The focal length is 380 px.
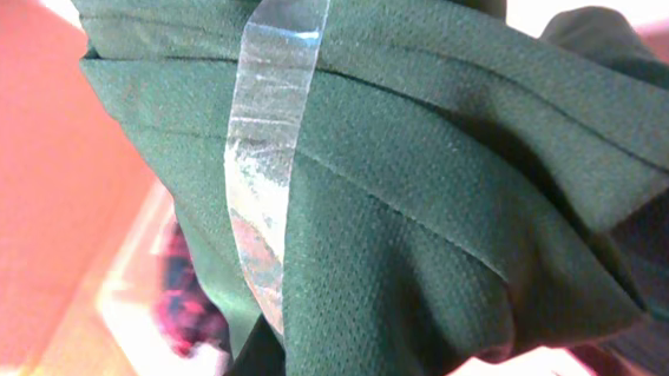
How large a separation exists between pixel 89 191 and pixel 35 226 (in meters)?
0.134

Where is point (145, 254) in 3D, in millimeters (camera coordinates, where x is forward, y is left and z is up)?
(822, 410, -144)

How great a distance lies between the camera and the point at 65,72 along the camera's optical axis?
2.830 ft

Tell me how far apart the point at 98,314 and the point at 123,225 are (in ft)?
0.725

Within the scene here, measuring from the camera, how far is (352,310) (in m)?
0.075

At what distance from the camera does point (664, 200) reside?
0.257 m

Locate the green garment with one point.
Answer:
(425, 182)

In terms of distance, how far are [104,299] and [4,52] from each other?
579mm

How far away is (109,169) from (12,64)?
0.296m

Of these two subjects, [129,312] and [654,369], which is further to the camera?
[129,312]

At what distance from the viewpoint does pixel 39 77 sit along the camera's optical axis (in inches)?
32.74

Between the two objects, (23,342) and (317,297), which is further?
(23,342)

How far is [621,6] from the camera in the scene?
353 mm

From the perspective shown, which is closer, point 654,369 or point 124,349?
point 654,369

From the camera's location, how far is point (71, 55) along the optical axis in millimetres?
865

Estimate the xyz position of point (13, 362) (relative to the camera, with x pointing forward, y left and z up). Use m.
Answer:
(0.882, 0.754, -0.410)

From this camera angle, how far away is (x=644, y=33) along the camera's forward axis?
13.86 inches

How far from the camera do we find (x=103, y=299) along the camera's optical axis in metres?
0.865
